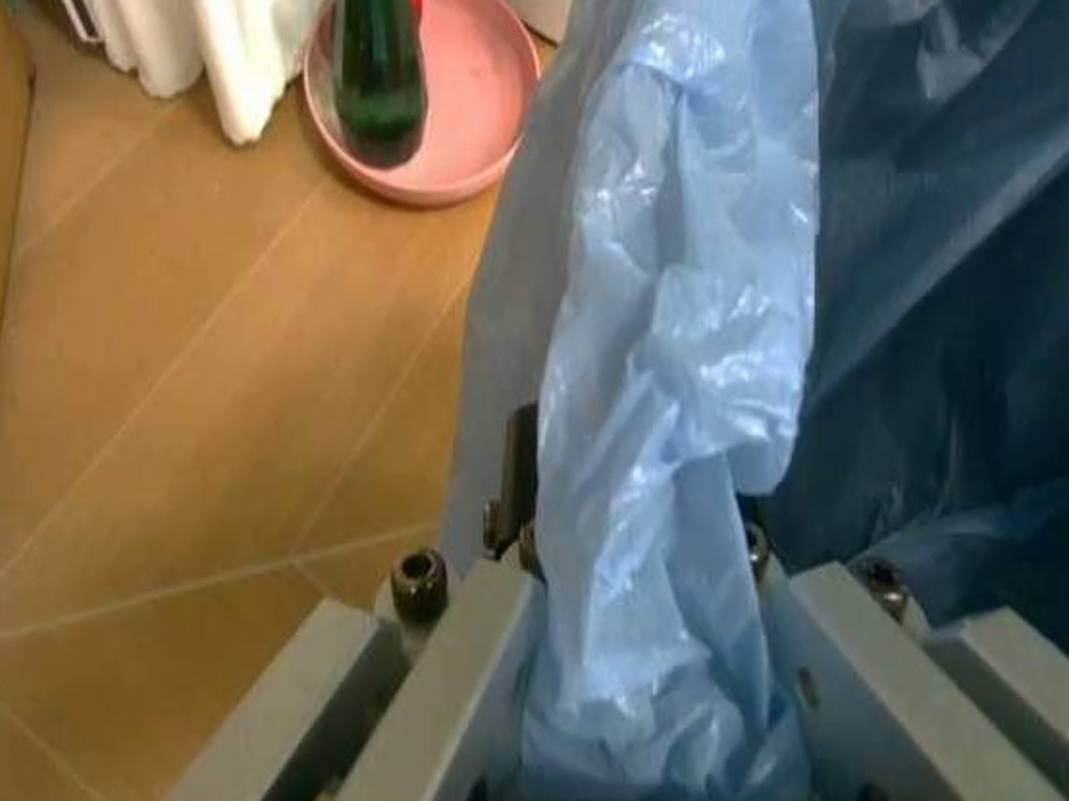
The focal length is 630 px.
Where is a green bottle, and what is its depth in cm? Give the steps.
Pixel: (405, 89)
Opposite edges: (336, 47), (418, 47)
Span in pixels = 418 - 336 = 82 px
True span ≈ 6.3 cm
Depth = focal length × true span / span in pixels = 630 × 6.3 / 82 = 48.4 cm
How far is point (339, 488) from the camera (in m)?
0.457
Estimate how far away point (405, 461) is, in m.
0.473
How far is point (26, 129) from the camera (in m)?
0.496
